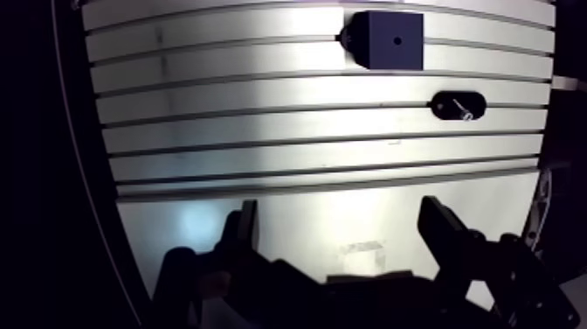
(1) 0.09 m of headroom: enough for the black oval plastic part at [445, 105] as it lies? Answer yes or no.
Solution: Yes
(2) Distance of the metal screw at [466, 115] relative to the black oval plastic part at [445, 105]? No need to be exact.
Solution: 0.04 m
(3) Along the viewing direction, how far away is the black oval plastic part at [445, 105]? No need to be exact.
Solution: 0.47 m
